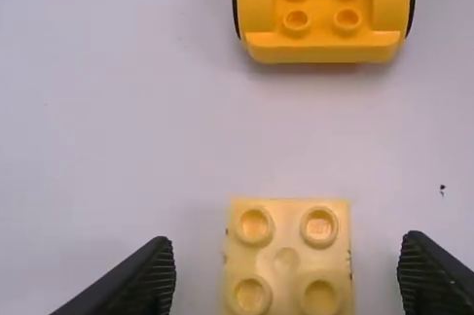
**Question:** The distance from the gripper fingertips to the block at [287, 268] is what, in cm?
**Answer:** 0.4 cm

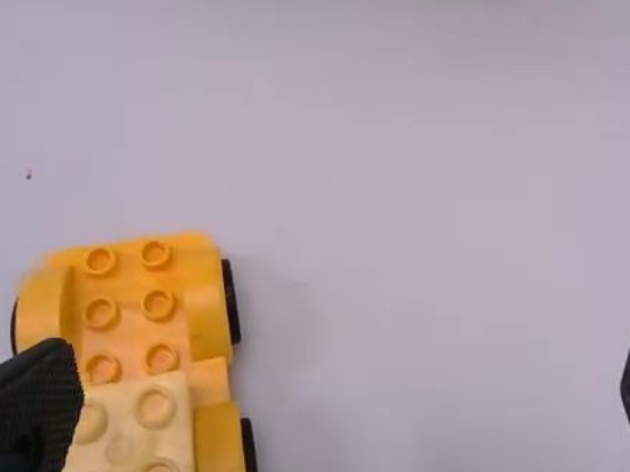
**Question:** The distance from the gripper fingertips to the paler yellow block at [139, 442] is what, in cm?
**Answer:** 7.0 cm

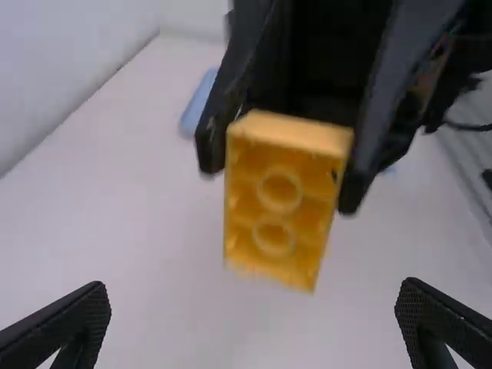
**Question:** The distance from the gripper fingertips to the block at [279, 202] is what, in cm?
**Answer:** 3.8 cm

